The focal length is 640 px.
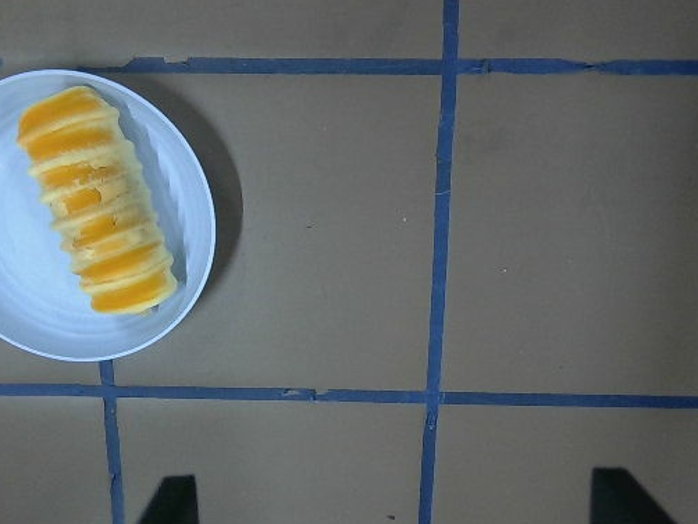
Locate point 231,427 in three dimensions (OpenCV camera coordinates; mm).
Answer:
(-91, 128, 499)

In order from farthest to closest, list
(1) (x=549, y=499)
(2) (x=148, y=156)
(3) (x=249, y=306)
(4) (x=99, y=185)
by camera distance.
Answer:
(1) (x=549, y=499) > (3) (x=249, y=306) > (2) (x=148, y=156) > (4) (x=99, y=185)

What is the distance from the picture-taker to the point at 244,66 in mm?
429

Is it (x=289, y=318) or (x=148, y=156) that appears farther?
(x=289, y=318)

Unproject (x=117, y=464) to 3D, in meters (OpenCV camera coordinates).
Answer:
(-0.183, 0.160, 0.510)

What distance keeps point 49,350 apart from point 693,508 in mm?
503

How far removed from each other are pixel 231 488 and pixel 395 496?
0.426ft

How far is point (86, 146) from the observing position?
1.330 ft

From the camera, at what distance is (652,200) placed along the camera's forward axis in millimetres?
445

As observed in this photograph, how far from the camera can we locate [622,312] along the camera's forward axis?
1.530 feet

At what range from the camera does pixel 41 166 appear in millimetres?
404

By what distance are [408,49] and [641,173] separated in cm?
18.1

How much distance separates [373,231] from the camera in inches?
17.94

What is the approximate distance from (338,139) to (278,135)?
0.041m

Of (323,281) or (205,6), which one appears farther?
(323,281)

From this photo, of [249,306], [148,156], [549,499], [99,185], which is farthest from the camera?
[549,499]

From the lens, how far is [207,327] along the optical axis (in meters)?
0.480

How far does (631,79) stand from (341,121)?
19.5cm

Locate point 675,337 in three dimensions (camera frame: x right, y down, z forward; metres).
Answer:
(0.238, 0.055, 0.470)

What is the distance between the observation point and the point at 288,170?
0.447 m

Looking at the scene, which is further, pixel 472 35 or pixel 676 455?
pixel 676 455

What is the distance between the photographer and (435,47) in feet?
1.384

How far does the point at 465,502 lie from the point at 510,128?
0.954 feet
